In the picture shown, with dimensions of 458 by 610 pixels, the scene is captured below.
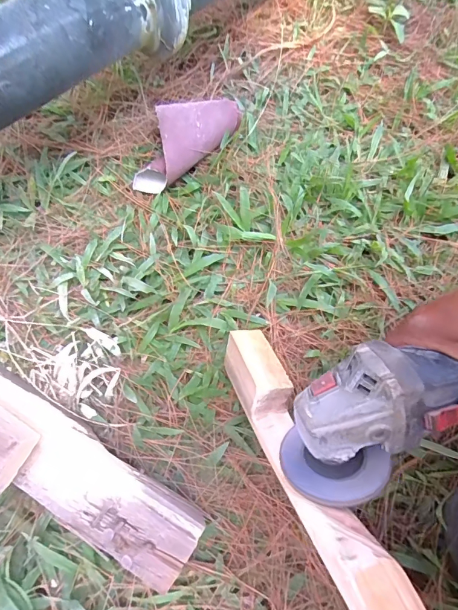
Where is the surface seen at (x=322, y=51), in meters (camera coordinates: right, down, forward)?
(0.151, -0.409, 0.648)

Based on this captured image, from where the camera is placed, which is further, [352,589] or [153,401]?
[153,401]

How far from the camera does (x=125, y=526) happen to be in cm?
32.7

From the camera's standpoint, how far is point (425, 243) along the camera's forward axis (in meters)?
0.511

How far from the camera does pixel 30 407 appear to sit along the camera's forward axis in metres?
0.382

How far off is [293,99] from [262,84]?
0.183 feet

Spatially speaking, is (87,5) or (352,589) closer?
(352,589)

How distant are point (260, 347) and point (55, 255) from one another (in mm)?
272

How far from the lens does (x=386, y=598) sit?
23.8cm

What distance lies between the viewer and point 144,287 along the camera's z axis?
0.448m

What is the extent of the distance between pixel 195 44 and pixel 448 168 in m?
0.427

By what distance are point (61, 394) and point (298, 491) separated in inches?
10.49

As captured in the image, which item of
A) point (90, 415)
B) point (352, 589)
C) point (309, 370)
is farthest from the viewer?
point (309, 370)

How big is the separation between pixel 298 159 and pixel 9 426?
464 millimetres

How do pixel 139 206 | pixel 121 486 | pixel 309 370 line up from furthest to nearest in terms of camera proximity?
pixel 139 206, pixel 309 370, pixel 121 486

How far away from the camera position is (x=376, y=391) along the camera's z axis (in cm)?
27.6

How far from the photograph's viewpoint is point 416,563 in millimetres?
357

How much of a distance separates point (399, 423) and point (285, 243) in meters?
0.267

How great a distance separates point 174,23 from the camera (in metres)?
0.450

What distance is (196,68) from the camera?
61.4 centimetres

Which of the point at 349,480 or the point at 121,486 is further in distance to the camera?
the point at 121,486

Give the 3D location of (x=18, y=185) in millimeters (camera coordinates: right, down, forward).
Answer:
(-276, -156, 526)

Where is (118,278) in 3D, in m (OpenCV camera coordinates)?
(-0.133, -0.031, 0.480)
